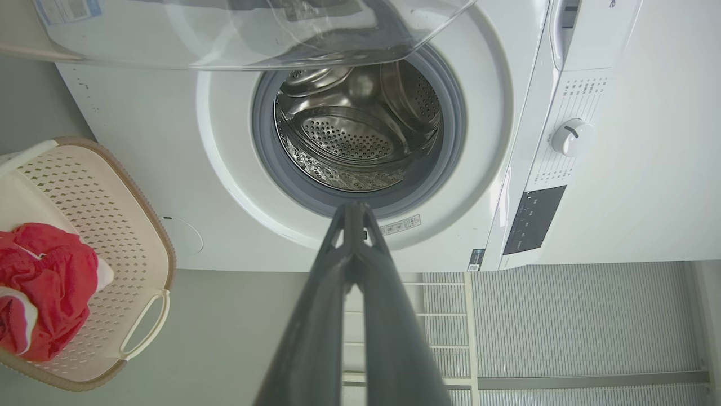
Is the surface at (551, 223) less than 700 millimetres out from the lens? yes
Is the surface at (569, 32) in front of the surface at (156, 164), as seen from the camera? yes
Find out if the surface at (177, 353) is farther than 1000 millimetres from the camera no
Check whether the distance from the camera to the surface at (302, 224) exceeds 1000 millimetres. no
